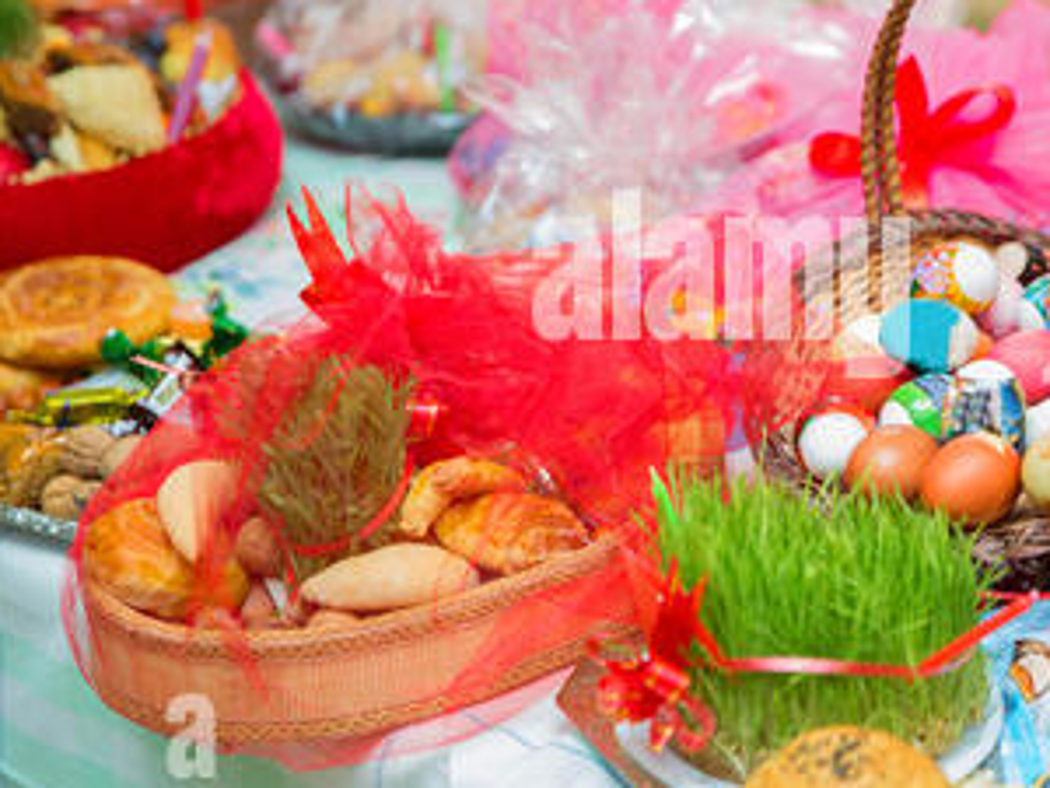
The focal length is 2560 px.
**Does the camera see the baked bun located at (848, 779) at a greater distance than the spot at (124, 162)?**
No

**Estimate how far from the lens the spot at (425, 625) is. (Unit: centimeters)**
Estimated at 126.0 centimeters.

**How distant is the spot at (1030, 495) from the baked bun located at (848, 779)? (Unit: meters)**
They're about 0.234 meters apart.

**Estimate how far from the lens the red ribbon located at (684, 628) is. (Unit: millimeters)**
The red ribbon located at (684, 628) sits about 1205 millimeters away.

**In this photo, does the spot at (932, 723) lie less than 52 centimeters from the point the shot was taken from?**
No

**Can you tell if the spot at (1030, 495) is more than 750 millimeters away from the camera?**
Yes

